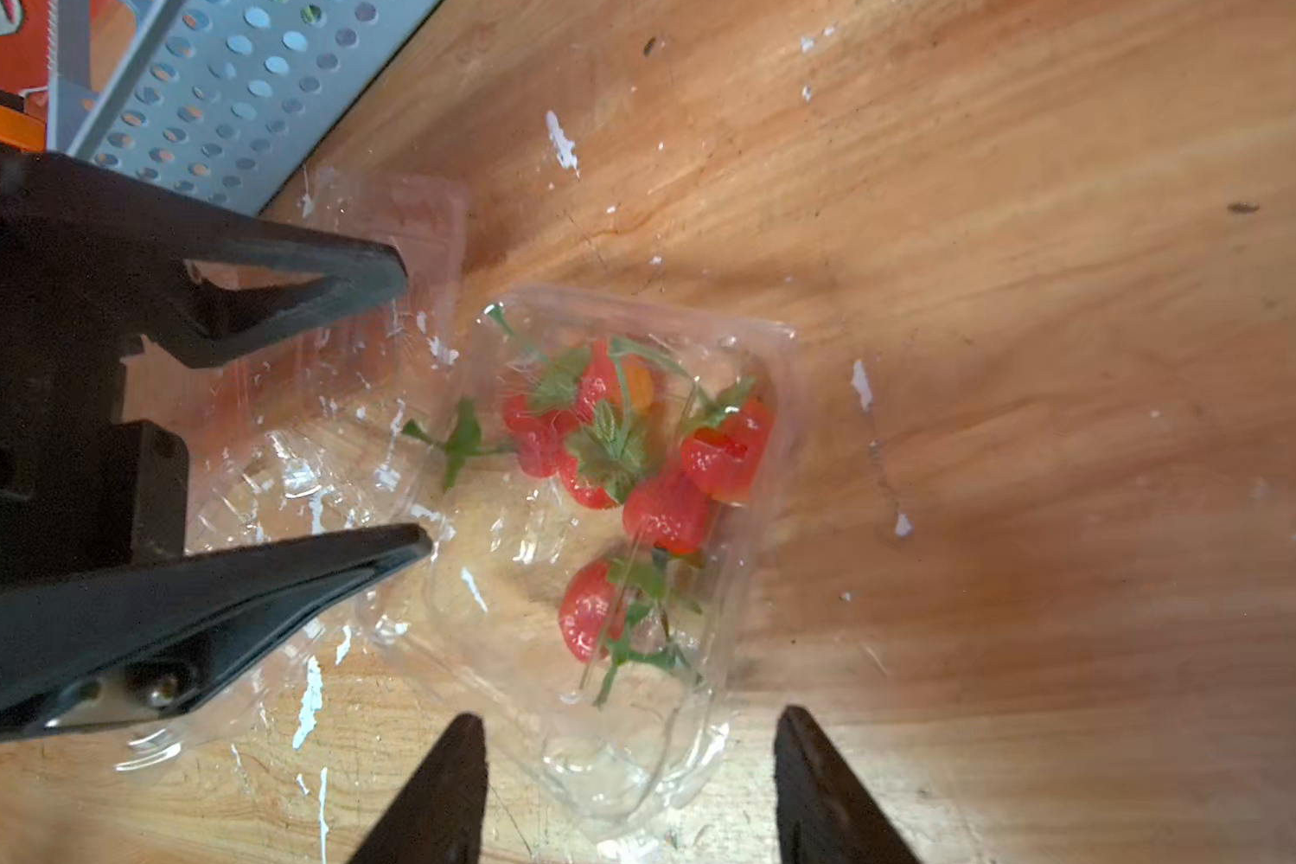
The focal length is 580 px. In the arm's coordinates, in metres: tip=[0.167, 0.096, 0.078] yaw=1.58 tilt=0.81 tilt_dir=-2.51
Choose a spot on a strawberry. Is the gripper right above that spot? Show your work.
Strawberry: at (666, 508)
Where the gripper would land: (774, 662)
Gap right in the picture ≈ -0.024 m
Gap up in the picture ≈ 0.037 m
Picture right, in the arm's axes = (cos(yaw), sin(yaw)) = (cos(1.58), sin(1.58)) = (-0.009, 1.000)
Picture up, in the arm's axes = (-sin(yaw), cos(yaw)) = (-1.000, -0.009)
Move = gap right × picture right + gap up × picture up = -0.024 × (-0.009, 1.000) + 0.037 × (-1.000, -0.009) = (-0.037, -0.024) m
Goal = tip + move = (0.167, 0.096) + (-0.037, -0.024) = (0.130, 0.072) m
Distance to move = √((-0.037)² + (-0.024)²) = 0.044 m
Lined up (within 0.02 m)? 0.044 ≥ 0.02, so no
